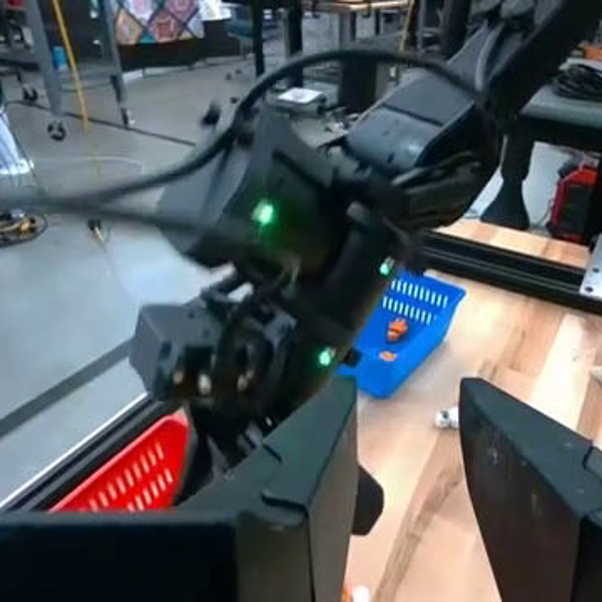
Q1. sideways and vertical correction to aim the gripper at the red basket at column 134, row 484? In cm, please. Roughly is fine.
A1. left: 17, down: 19

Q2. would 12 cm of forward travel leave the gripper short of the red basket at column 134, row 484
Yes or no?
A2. yes

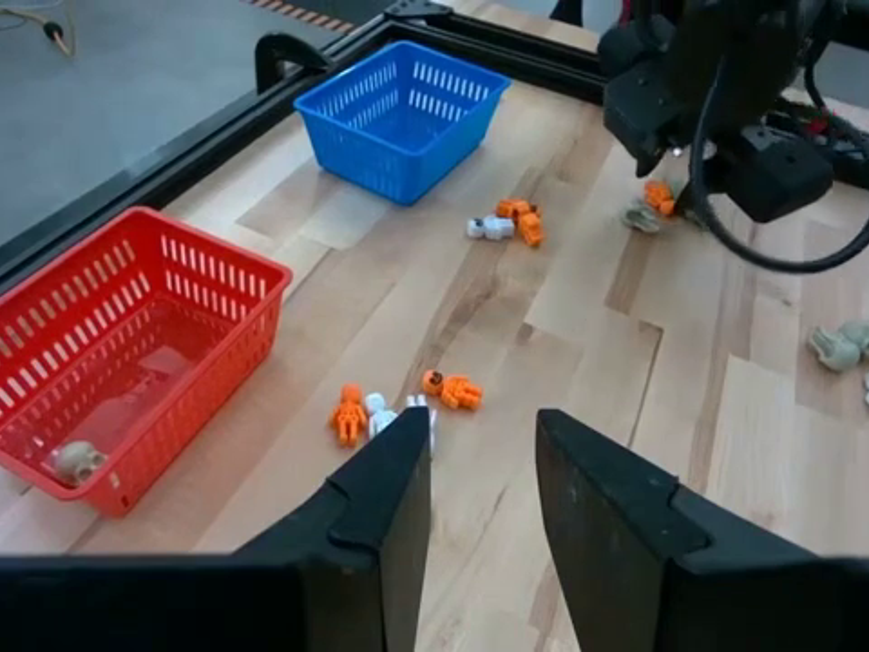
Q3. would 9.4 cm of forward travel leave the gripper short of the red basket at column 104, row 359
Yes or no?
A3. yes

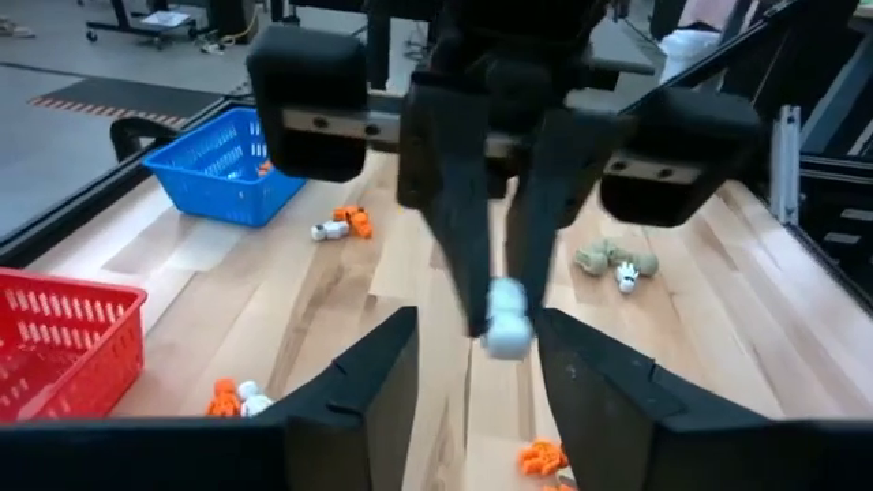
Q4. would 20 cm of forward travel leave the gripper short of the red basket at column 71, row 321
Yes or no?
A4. no

